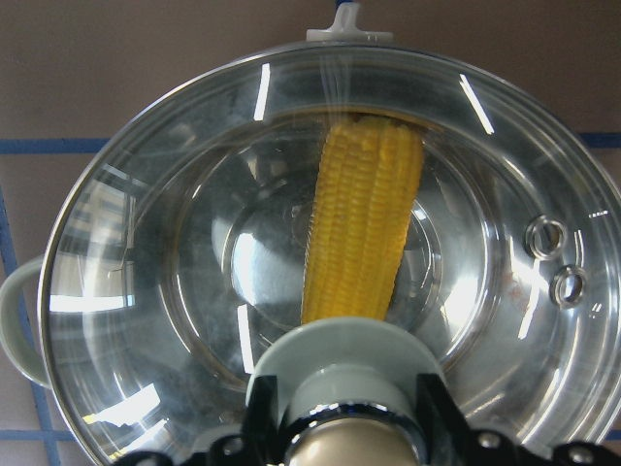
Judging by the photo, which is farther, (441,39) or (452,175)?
(441,39)

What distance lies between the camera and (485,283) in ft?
0.883

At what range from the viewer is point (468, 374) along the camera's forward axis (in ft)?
0.903

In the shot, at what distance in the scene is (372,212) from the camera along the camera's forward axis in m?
0.212

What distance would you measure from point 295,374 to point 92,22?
253 mm

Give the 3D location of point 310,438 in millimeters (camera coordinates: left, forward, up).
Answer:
(2, 129, -60)

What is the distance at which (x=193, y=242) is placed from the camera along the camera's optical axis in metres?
0.249

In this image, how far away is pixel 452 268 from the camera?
281mm

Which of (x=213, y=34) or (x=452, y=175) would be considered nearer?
(x=452, y=175)

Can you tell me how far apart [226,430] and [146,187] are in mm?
143

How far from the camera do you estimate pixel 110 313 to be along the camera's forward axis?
19.7 centimetres

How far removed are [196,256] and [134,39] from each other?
0.471 feet

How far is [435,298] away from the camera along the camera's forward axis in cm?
29.0

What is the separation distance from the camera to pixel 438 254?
282 mm

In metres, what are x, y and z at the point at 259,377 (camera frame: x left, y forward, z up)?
(0.019, 0.148, -0.049)

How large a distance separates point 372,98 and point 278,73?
4.1 centimetres

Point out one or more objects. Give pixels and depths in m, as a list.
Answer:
- lid [175,252]: 0.235 m
- corn [364,223]: 0.214 m

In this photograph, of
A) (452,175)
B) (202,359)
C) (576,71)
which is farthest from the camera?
(576,71)
